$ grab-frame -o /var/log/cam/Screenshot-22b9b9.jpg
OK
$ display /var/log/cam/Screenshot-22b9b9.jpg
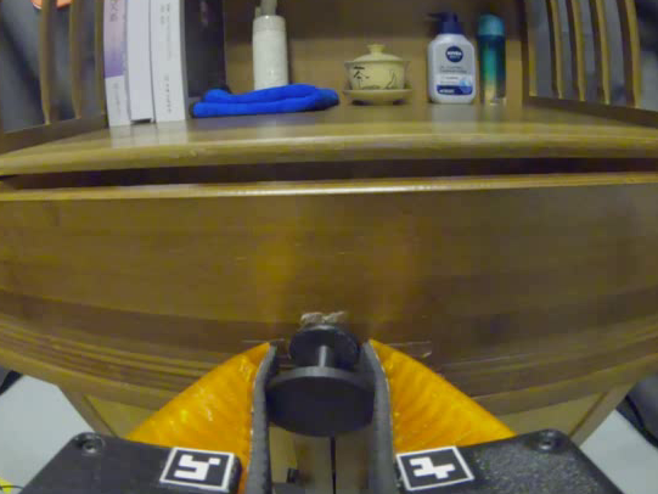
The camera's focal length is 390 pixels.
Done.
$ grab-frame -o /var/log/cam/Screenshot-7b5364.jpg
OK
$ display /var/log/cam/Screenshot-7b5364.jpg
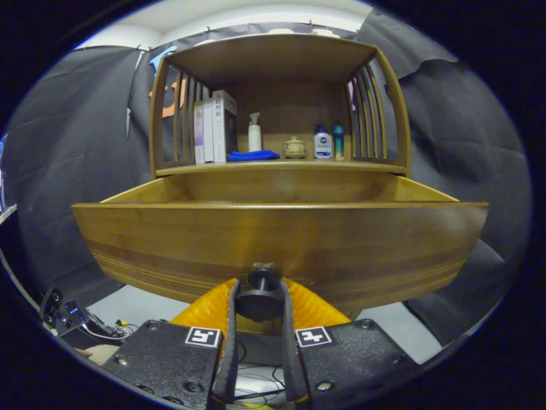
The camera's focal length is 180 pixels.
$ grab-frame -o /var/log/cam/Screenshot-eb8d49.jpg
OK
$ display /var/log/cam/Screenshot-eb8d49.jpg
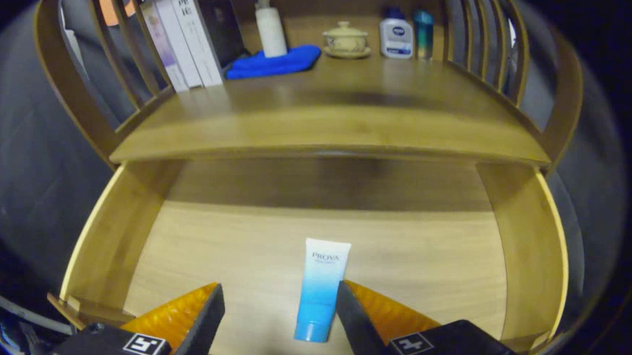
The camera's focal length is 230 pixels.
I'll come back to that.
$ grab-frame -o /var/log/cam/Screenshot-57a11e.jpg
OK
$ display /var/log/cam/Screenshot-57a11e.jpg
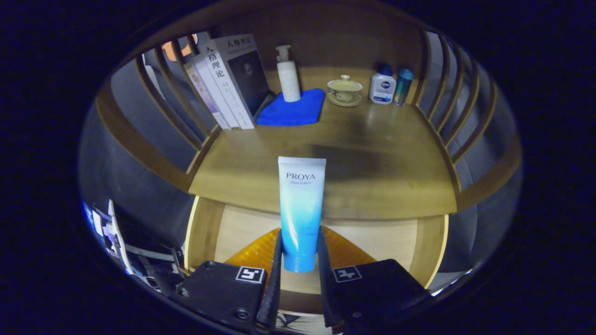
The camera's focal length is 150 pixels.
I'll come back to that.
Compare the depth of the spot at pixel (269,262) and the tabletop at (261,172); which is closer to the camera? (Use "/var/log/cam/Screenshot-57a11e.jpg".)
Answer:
the spot at pixel (269,262)
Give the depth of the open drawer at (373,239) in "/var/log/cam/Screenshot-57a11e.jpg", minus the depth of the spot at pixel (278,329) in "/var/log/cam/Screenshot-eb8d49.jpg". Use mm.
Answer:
80mm
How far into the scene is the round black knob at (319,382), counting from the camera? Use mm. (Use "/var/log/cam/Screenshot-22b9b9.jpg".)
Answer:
121mm
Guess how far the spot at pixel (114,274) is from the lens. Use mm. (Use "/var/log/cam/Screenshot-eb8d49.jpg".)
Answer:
179mm
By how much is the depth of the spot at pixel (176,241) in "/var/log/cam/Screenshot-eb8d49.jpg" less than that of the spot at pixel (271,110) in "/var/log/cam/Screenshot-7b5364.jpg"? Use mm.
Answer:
358mm
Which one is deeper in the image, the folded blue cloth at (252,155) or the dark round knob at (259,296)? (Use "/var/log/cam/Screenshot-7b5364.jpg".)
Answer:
the folded blue cloth
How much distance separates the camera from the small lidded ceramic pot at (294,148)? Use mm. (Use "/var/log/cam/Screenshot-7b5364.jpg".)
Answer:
586mm
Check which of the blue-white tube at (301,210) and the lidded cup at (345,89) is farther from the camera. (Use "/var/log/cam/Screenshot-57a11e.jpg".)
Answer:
the lidded cup
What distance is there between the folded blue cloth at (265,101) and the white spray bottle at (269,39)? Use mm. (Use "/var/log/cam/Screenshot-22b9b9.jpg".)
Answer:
143mm
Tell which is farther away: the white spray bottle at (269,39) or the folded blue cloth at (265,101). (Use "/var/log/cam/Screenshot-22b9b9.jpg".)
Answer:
the white spray bottle
